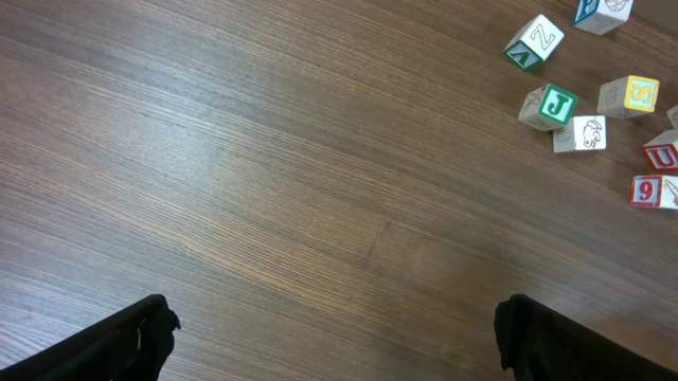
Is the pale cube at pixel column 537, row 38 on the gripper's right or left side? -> right
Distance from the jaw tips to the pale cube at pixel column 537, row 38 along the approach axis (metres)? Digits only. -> 0.264
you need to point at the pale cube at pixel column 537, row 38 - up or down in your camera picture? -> up
